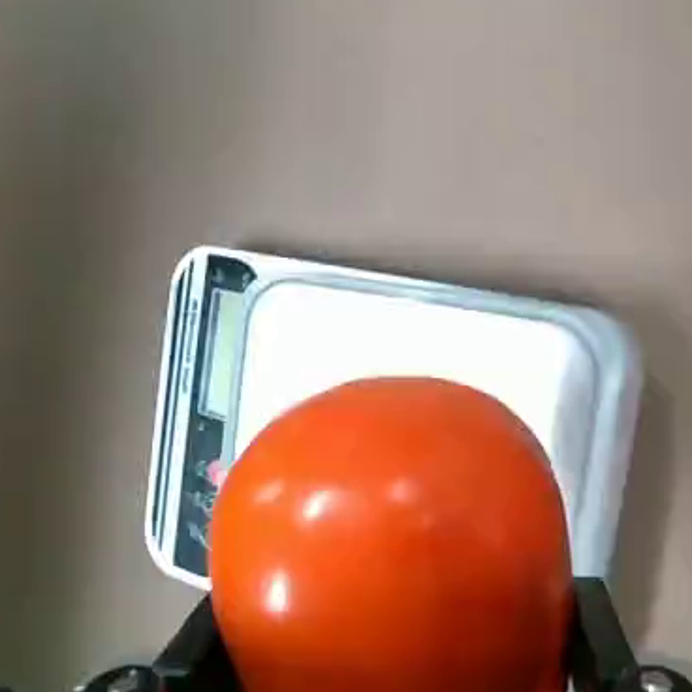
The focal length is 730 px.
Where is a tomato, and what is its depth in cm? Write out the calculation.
Position in the image: (392, 593)
Opposite edges: (213, 585), (570, 582)
Span in pixels = √((570 − 213)² + (585 − 582)²) = 357 px
True span ≈ 6.2 cm
Depth = focal length × true span ÷ span in pixels = 730 × 6.2 ÷ 357 = 12.7 cm
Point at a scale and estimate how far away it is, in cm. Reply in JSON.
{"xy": [267, 331], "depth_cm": 27.7}
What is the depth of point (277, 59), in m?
0.311
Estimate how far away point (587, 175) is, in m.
0.260
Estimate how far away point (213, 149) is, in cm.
32.7
